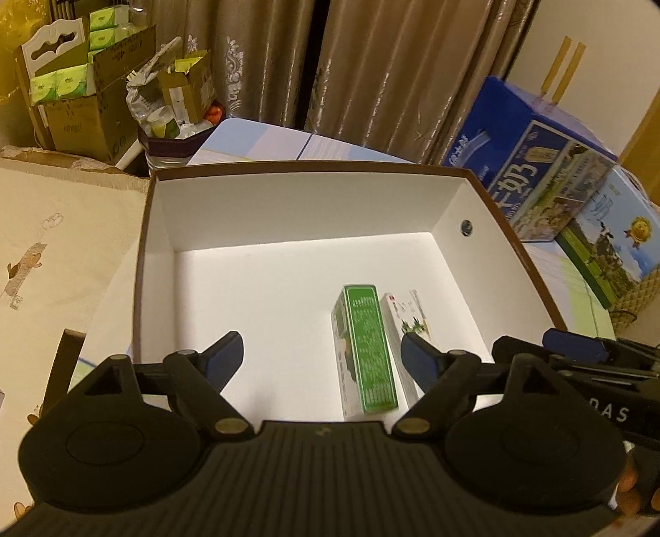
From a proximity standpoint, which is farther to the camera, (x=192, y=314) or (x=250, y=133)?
(x=250, y=133)

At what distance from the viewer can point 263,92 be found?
1.245 m

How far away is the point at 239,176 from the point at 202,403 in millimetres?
227

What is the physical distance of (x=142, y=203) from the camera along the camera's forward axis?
68.9 centimetres

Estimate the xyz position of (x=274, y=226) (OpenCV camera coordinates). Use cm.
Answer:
(-5.9, -4.5, 32.8)

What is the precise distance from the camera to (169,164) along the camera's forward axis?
842 mm

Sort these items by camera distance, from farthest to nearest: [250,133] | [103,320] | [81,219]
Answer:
[81,219]
[250,133]
[103,320]

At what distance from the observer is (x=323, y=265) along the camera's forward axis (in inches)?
13.88

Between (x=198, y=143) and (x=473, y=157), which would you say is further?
(x=198, y=143)

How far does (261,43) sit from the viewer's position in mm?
1092

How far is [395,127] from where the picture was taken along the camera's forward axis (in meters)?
1.343

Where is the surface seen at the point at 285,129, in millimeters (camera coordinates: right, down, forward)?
(-76, -239, 498)

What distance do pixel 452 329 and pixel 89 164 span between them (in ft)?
3.439

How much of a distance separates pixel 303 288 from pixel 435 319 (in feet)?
0.509

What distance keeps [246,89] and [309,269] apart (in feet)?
4.440

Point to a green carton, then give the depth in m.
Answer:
(368, 355), 0.243 m

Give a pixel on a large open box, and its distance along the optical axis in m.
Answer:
(448, 247), 0.390 m

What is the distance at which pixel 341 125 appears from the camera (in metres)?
1.377

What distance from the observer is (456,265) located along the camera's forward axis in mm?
377

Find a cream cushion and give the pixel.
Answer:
(51,247)
